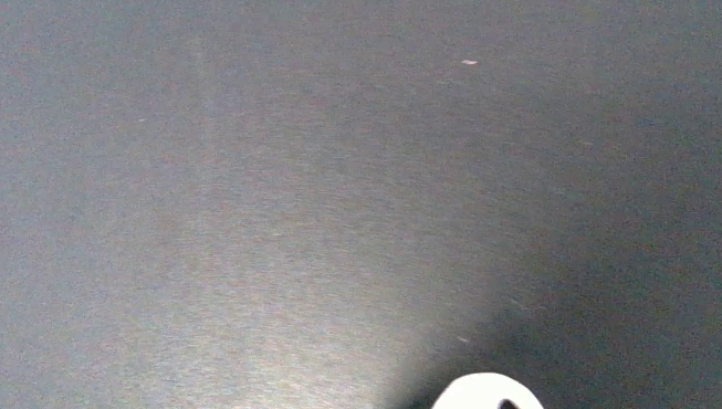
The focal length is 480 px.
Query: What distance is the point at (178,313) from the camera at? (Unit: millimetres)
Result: 138 millimetres
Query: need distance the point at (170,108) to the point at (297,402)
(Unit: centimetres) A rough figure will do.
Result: 9 centimetres
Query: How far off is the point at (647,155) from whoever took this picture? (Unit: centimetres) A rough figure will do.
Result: 10 centimetres
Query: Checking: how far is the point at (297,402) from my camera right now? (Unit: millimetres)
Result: 123 millimetres
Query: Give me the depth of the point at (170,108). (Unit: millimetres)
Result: 143 millimetres
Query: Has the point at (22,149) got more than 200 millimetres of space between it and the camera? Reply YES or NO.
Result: NO
